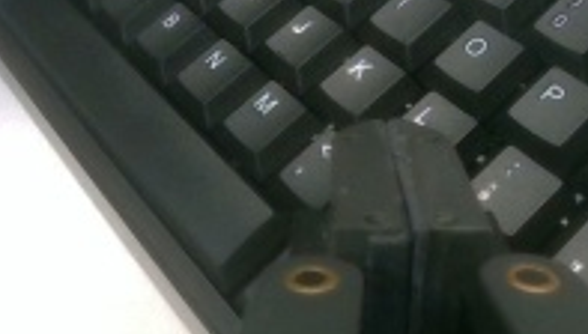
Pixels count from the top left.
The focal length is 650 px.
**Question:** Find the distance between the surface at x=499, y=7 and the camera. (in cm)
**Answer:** About 13.1 cm

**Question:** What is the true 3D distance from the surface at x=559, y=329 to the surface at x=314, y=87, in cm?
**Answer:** About 8.7 cm

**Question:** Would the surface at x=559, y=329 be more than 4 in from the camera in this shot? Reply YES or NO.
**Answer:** NO

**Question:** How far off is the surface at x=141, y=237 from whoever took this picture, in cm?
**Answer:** About 13.7 cm

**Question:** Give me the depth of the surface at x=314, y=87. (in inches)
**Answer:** About 5.4 in

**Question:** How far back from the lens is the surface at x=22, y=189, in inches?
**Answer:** About 6.7 in

